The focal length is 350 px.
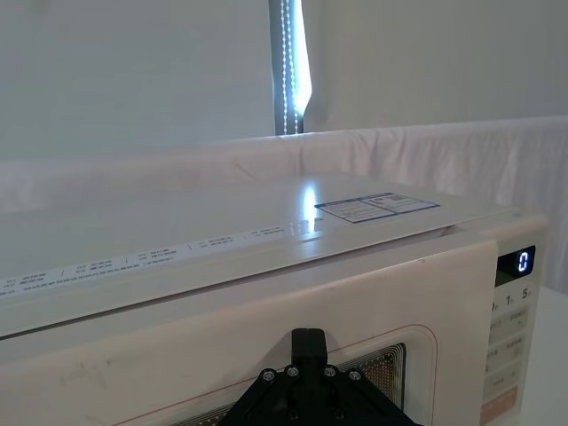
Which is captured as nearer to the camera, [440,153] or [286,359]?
[286,359]

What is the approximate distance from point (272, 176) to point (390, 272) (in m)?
0.35

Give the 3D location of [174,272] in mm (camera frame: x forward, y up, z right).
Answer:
(191, -33, -61)

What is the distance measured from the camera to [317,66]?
764 millimetres

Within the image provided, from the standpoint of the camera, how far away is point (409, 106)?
0.88m

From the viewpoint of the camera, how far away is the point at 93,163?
0.42 metres

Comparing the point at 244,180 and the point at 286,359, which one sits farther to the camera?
the point at 244,180

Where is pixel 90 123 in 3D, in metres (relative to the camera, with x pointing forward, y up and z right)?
(0.631, 0.162, -0.356)

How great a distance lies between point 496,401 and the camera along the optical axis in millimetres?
289

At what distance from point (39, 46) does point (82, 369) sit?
0.64m

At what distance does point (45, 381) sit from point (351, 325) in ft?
0.46

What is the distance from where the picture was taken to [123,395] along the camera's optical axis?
0.15 metres

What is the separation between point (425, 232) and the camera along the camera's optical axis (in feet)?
0.79

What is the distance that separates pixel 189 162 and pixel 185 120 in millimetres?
271

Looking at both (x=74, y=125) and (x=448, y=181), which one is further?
(x=448, y=181)

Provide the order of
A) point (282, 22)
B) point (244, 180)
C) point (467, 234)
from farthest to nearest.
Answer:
point (282, 22) > point (244, 180) > point (467, 234)

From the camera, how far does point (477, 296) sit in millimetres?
221

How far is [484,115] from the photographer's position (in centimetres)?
96.1

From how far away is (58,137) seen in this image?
2.021 ft

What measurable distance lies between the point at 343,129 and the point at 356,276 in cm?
69.2

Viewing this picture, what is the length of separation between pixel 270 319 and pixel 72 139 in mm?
619

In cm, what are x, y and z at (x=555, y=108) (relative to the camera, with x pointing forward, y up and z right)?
(107.1, 32.1, 82.5)

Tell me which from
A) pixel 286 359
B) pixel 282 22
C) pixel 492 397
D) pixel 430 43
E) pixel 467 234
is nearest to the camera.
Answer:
pixel 286 359
